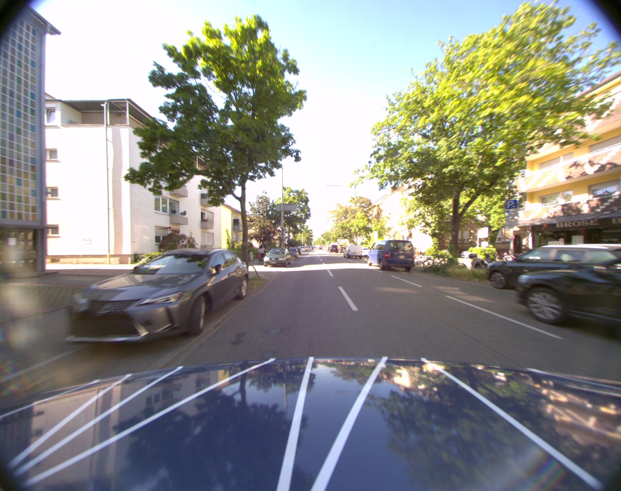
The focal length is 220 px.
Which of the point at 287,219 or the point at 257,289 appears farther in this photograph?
the point at 287,219

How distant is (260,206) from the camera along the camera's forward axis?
37719mm

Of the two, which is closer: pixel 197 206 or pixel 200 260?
pixel 200 260

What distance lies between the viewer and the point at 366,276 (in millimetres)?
10879

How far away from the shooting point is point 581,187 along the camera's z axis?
15.5 meters

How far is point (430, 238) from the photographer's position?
28.8 m

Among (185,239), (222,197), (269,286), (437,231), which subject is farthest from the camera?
(437,231)

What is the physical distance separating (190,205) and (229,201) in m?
18.0

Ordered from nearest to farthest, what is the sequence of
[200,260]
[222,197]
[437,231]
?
[200,260] < [222,197] < [437,231]

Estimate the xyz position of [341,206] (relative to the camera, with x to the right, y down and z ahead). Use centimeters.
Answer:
(771, -1089, 5700)

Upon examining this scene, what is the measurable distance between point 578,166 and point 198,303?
76.8ft

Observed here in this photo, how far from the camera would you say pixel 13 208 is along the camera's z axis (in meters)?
9.45

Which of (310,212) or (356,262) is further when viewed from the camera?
(310,212)

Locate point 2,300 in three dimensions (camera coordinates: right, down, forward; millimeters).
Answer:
(-9074, 1528, 6392)

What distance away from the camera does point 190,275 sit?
5.47 meters

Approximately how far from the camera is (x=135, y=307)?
3.14 meters

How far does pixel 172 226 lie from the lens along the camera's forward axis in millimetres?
21120

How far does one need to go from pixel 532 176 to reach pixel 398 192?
29.2 metres

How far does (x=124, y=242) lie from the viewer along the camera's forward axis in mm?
16172

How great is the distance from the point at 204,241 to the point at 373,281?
80.2 ft

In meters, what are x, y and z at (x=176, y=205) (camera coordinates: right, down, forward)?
(-13.80, -4.33, 22.19)

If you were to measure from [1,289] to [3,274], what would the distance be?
112 inches

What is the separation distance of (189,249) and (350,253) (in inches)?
656
